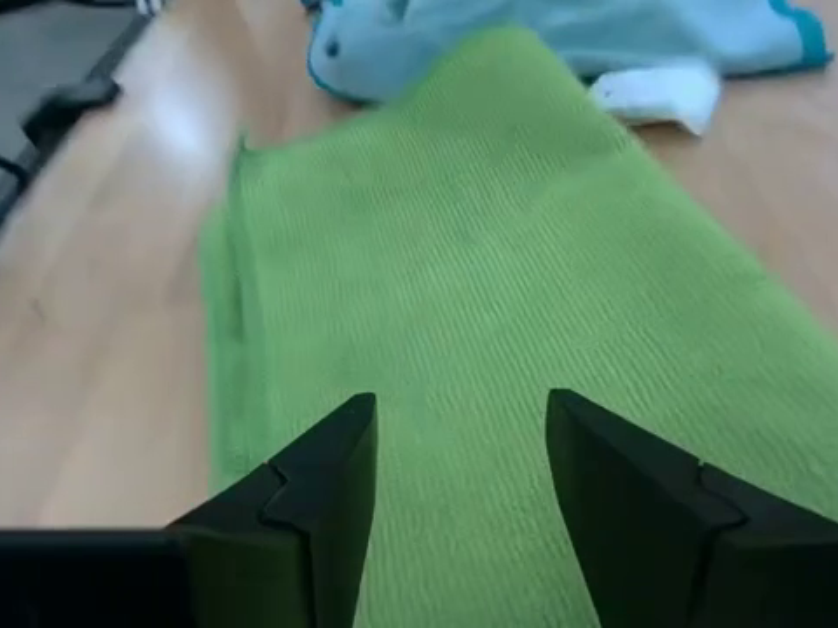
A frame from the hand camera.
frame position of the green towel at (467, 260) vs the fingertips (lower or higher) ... higher
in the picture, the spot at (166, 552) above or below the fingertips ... below
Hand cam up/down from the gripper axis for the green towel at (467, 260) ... up
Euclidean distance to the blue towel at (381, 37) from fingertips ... 0.20 m
